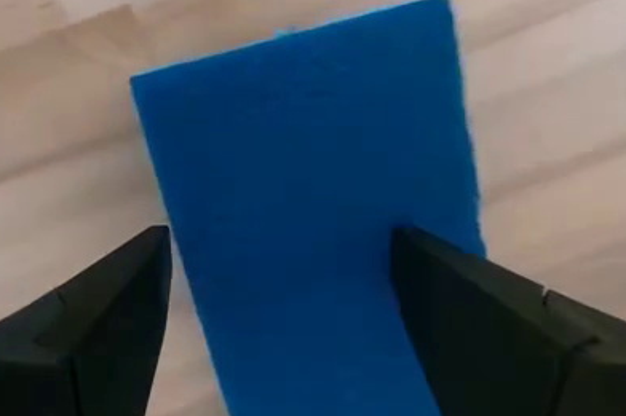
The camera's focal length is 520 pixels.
Fingertips: closer than 1.4 cm to the blue sponge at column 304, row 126?
A: No
B: Yes
A
